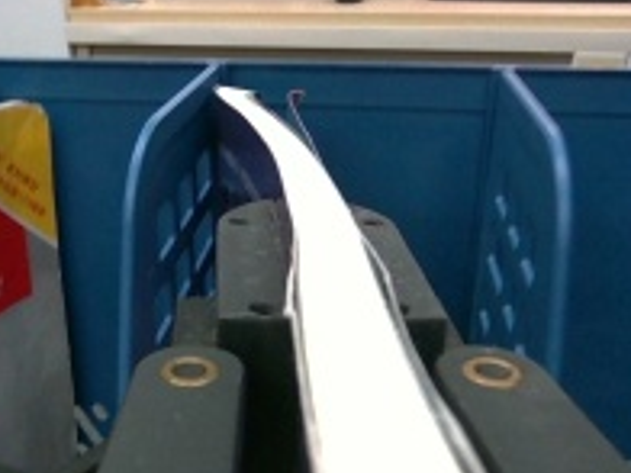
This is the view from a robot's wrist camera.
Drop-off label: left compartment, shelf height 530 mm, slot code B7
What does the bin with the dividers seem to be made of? Plastic
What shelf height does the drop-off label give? The label gives a shelf height of 530 mm.
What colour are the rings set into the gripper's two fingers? Brassy gold
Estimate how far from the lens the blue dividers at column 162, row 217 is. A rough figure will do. roughly 0.16 m
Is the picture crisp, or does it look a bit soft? It looks a bit soft and blurry, with fine details hard to make out.
